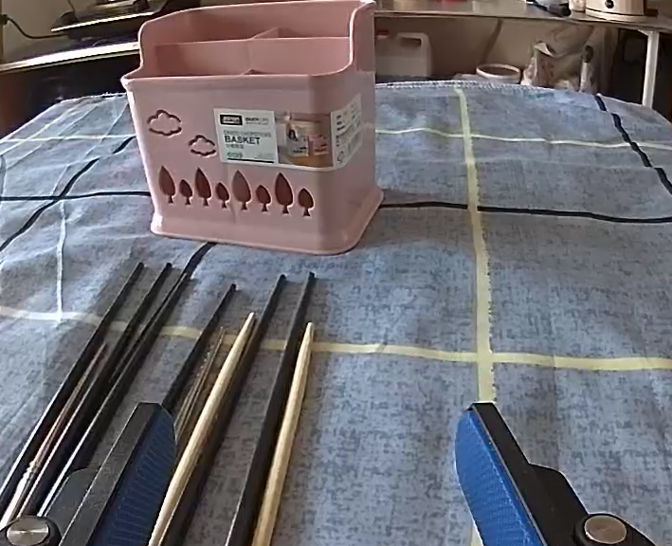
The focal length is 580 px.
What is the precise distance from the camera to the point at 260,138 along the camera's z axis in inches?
12.68

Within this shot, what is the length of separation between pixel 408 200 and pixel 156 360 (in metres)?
0.21

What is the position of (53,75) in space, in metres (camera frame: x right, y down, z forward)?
(-0.797, -0.563, 1.453)

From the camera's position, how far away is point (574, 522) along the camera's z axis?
0.255 feet

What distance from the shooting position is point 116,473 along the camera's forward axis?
0.09 metres

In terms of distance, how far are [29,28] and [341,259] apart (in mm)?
1639

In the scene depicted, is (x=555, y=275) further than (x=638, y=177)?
No

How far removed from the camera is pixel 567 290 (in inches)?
11.30

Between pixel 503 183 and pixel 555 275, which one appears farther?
pixel 503 183

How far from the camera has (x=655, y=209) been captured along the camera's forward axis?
14.59 inches

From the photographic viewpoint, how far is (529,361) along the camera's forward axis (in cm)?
25.0

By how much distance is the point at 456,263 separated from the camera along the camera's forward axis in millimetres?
317

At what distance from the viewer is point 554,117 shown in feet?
1.77

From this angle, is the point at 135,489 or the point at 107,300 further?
the point at 107,300

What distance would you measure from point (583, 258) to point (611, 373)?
0.10 metres

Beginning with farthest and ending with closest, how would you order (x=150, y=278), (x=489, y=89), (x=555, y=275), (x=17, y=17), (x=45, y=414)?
(x=17, y=17) → (x=489, y=89) → (x=150, y=278) → (x=555, y=275) → (x=45, y=414)

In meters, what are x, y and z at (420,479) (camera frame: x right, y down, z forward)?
(0.031, 0.075, 0.203)

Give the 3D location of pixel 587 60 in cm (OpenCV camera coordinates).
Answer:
(68.8, -57.5, 141.1)

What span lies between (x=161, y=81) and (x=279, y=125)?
7.8 centimetres

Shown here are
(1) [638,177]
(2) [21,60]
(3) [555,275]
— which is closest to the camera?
(3) [555,275]

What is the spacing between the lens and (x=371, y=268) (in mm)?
325

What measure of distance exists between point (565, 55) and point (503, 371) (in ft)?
4.71

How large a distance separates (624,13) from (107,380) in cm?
125.6
